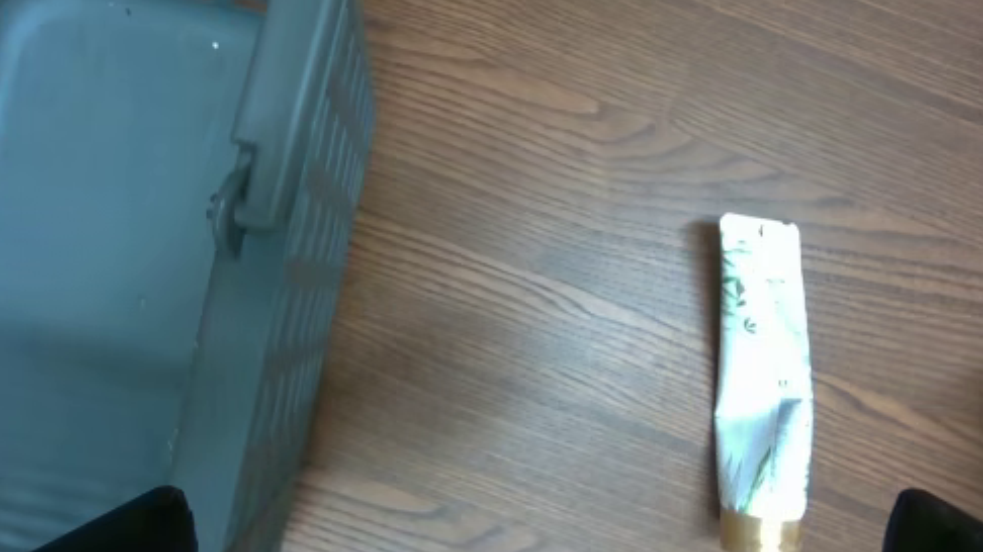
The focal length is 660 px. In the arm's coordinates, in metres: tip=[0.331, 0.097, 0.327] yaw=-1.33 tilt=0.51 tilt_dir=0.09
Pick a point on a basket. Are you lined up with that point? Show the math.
Basket: at (63, 292)
Spot straight below the gripper: (483, 367)
Offset right in the picture ≈ -0.258 m
Offset up in the picture ≈ 0.044 m
Picture right, in the arm's axes = (cos(yaw), sin(yaw)) = (cos(-1.33), sin(-1.33)) = (0.238, -0.971)
Picture up, in the arm's axes = (-sin(yaw), cos(yaw)) = (0.971, 0.238)
Move = offset right × picture right + offset up × picture up = -0.258 × (0.238, -0.971) + 0.044 × (0.971, 0.238) = (-0.019, 0.261) m
Target = tip + move = (0.331, 0.097) + (-0.019, 0.261) = (0.312, 0.358) m
Length of the move = √((-0.019)² + 0.261²) = 0.262 m
Lined up (within 0.02 m)? 0.262 ≥ 0.02, so no
